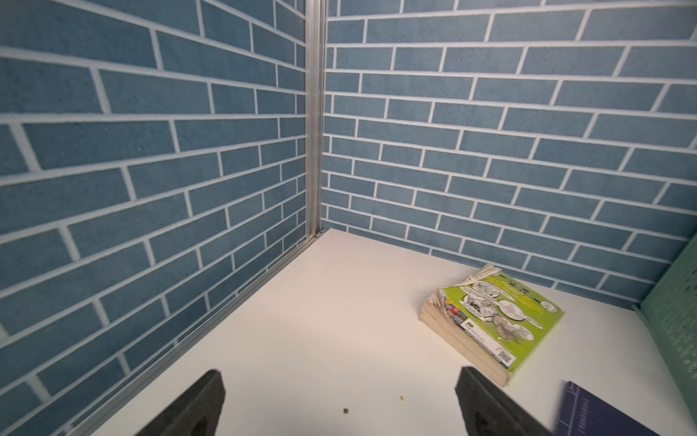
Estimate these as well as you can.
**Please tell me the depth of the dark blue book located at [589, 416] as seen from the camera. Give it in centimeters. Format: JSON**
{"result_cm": 27.3}

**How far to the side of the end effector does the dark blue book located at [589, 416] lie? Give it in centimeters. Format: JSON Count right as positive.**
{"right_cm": 28.1}

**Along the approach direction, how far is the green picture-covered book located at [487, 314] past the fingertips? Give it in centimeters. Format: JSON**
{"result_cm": 20.8}

